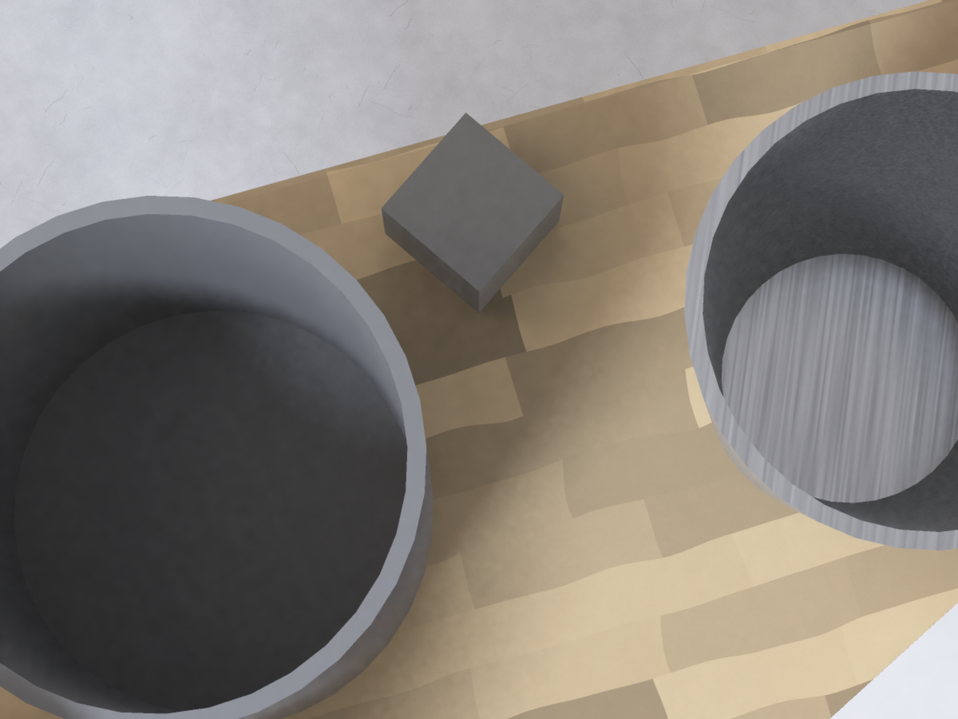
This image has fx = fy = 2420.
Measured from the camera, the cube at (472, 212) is 46.4 centimeters away.
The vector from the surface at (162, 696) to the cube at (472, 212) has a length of 11.1 centimeters.
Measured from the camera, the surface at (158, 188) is 119.7 centimeters away.
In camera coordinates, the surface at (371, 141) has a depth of 120.2 centimeters.
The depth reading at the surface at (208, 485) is 47.7 centimeters.
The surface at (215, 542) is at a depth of 47.5 centimeters.
